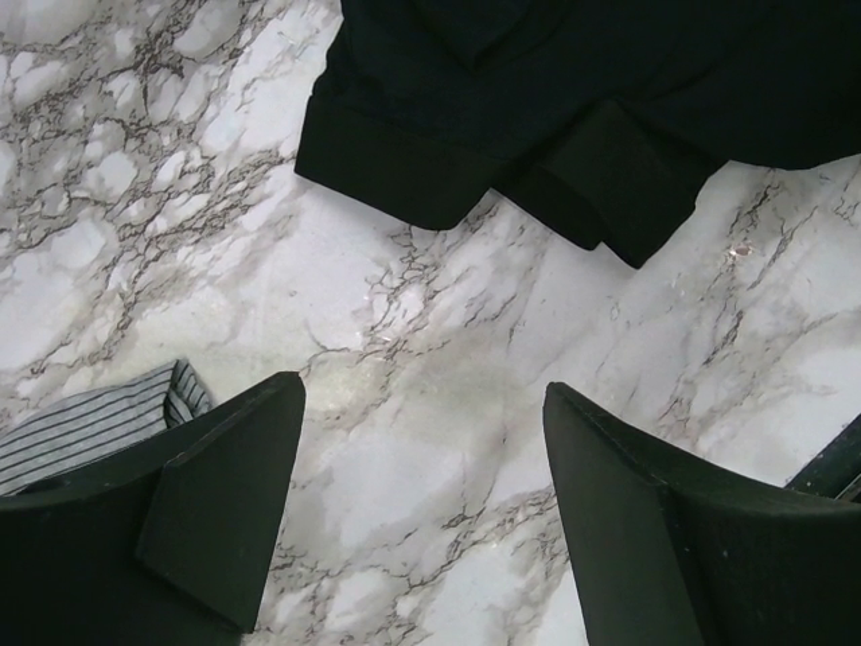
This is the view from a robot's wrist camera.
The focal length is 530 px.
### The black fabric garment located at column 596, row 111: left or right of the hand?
right

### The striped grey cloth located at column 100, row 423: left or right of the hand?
left

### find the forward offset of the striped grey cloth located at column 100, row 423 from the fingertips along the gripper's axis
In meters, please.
Approximately 0.055 m.

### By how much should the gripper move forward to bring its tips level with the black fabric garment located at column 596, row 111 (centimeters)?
12.8 cm in the pointing direction.

